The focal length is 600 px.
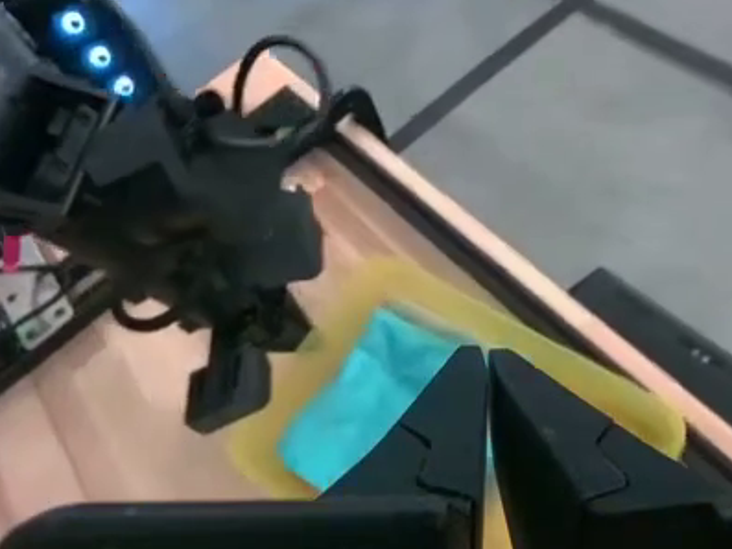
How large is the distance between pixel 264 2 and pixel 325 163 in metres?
1.93

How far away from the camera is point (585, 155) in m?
1.52

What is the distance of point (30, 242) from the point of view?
641 mm

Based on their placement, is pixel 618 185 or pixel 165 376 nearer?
pixel 165 376

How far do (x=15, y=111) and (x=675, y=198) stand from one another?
1428 mm

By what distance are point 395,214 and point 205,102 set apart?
0.29 m

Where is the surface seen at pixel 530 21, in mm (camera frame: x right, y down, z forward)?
(519, -802, 1837)

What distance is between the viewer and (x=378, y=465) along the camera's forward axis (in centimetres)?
6.5

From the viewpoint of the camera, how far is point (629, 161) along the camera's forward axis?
1473 millimetres

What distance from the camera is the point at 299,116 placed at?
24.77 inches

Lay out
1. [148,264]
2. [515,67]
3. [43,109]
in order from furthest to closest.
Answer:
1. [515,67]
2. [148,264]
3. [43,109]

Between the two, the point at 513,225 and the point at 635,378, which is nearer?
the point at 635,378

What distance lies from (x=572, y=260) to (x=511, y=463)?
137.5 centimetres

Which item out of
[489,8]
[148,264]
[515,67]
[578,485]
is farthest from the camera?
[489,8]

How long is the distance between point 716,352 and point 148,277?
0.70 meters

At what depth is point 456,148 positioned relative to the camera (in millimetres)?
1656

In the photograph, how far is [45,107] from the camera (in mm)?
310

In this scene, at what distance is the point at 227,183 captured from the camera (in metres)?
0.29

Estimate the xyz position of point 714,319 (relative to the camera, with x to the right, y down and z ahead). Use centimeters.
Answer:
(75.4, 9.8, 121.4)

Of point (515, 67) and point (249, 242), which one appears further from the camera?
point (515, 67)

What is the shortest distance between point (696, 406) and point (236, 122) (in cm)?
34.8

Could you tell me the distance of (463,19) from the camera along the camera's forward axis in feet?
6.32

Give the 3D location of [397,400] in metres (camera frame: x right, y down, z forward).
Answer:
(0.025, 0.095, 0.454)
